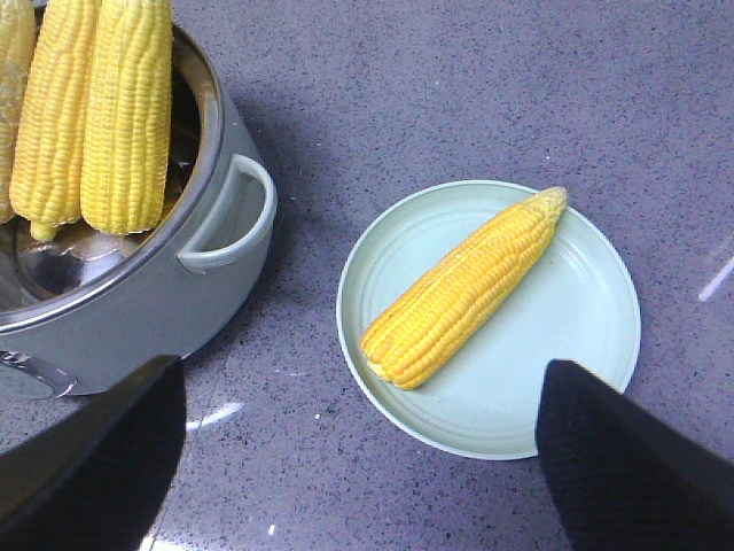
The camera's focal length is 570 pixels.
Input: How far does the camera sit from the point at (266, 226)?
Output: That's 31.1 cm.
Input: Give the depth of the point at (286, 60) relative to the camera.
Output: It's roughly 53.2 cm from the lens.
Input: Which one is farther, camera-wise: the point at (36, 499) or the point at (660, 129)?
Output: The point at (660, 129) lies farther out.
